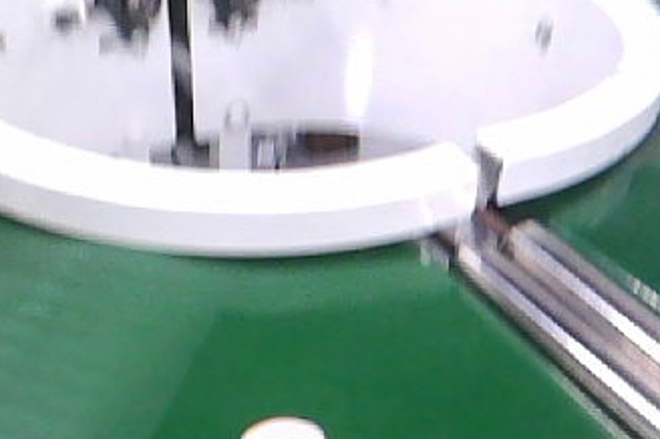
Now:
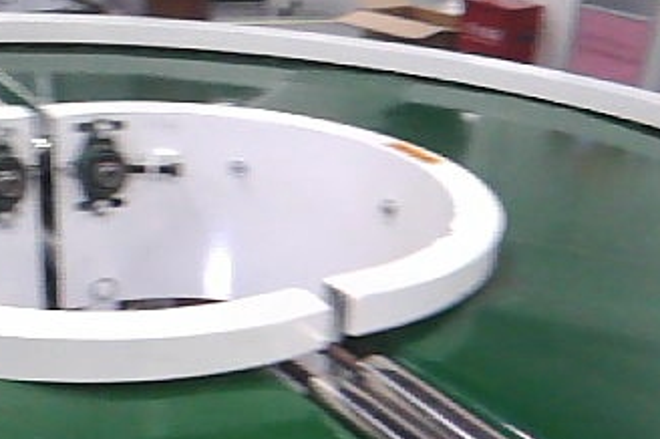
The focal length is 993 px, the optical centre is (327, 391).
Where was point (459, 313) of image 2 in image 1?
[621, 169]
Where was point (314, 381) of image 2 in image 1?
[461, 252]
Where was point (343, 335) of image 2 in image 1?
[494, 202]
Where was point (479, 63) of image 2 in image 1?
out of view
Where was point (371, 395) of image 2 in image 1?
[521, 270]
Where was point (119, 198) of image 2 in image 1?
[253, 13]
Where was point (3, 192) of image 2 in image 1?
[134, 13]
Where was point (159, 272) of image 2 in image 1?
[292, 98]
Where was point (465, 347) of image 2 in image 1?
[624, 214]
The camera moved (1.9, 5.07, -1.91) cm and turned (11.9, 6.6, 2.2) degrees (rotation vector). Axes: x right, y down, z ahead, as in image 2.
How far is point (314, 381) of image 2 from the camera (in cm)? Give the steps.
In image 1: (461, 252)
Lens distortion: small
With the camera's turn undone = (461, 252) rotated by (-11.9, -6.6, -2.2) degrees = (343, 457)
Shift in y = 457 - 381 = 76 px
Pixels from centre = 457 - 391 = 66 px
Depth = (focal length * move down - pixels from centre * move ahead) / shift = (993 * 5.07 - 66 * (-1.91)) / 76 = (5034.51 - (-126.06)) / 76 = 5160.57 / 76 = 67.9 cm
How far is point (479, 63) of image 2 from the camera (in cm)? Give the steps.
In image 1: out of view, so can't triangulate
Estimated depth ~ 156.0 cm
